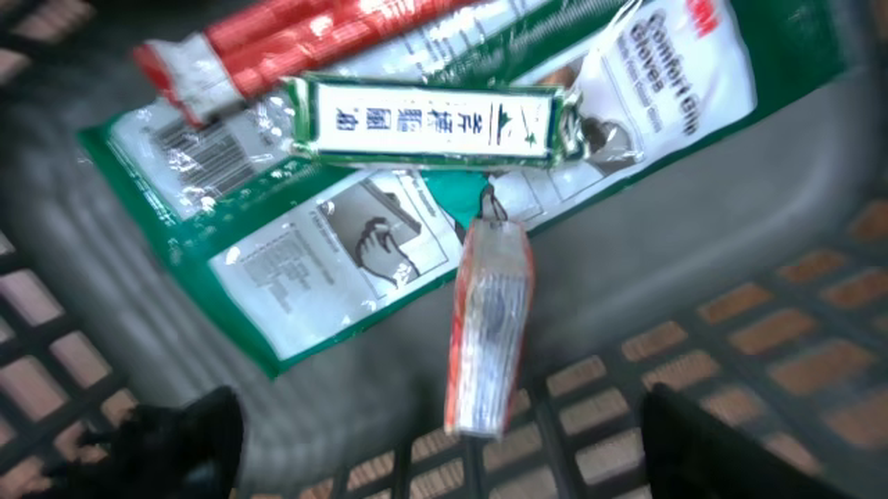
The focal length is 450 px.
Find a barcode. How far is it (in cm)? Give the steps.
Location: (208, 160)
Edges: (191, 127), (225, 194)
Span in pixels = √((225 - 191)² + (194 - 127)²) = 75 px
Real span ≈ 3.1 cm
Distance = focal length · real span / span in pixels = 450 · 3.1 / 75 = 18.6 cm
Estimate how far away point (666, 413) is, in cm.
8.3
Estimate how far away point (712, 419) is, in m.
0.078
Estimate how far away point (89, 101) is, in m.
0.202
